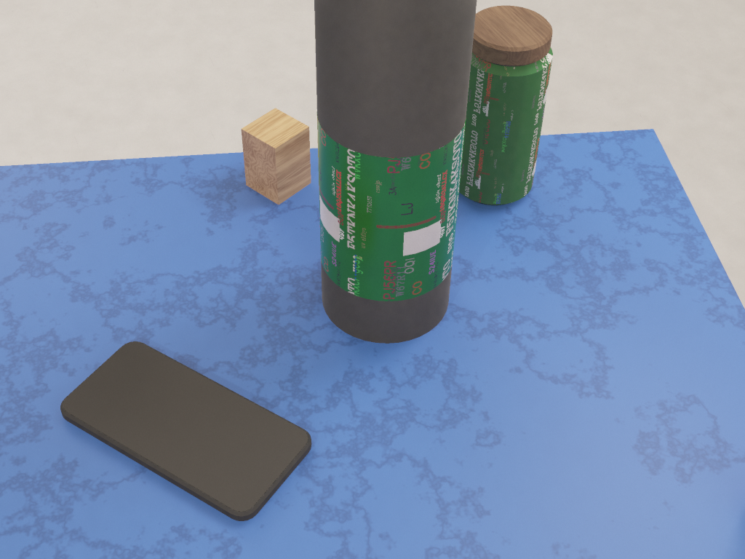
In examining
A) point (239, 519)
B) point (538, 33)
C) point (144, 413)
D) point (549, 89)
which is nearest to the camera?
point (239, 519)

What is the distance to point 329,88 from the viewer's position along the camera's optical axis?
58.3cm

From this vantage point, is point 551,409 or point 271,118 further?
point 271,118

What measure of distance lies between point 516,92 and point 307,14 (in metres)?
2.144

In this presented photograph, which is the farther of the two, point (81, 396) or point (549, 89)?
point (549, 89)

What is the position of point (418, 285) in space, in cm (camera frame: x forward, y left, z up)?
(67.1, -2.9, -0.4)

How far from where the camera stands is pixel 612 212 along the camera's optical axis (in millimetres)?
802

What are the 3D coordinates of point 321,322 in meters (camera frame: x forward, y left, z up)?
(0.716, 0.035, -0.029)

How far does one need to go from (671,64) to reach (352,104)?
223.6 centimetres

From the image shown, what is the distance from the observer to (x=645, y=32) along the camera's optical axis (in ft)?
8.992

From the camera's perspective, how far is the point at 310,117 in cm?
245.1

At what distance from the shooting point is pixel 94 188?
0.812m

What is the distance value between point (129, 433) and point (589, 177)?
16.17 inches

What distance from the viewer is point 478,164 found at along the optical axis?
77.6 cm

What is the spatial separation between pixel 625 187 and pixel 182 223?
0.341m

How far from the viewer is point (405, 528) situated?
1.974ft

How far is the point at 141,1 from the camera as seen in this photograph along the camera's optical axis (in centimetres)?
281.5

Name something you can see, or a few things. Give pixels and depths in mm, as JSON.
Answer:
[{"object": "block", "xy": [276, 156], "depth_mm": 770}, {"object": "phone", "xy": [188, 429], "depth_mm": 639}]
